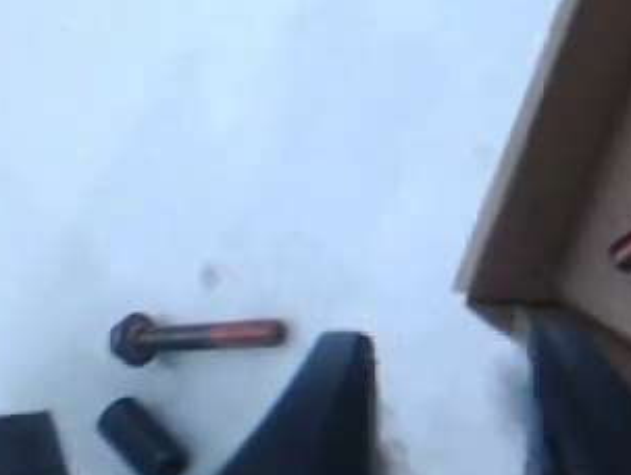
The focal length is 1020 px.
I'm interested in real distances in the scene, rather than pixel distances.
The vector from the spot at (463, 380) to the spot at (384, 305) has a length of 1.5 inches.
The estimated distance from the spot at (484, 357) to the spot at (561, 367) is 8.8 inches.
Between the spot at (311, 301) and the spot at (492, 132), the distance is 3.7 inches.
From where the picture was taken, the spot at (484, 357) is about 12.7 inches away.
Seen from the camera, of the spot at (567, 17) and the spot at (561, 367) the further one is the spot at (567, 17).
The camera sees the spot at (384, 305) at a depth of 13.7 inches.
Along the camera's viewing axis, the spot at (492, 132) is 12.7 inches out.
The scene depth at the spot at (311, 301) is 14.6 inches.
